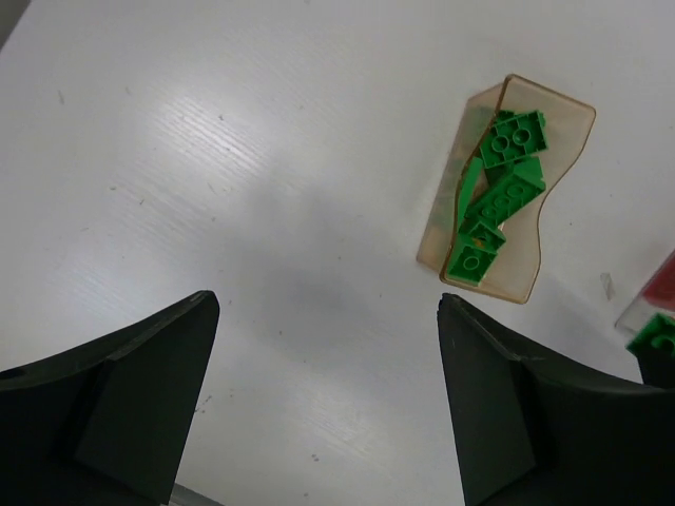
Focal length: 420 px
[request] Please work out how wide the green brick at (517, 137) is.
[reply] Just about 1.3 in.
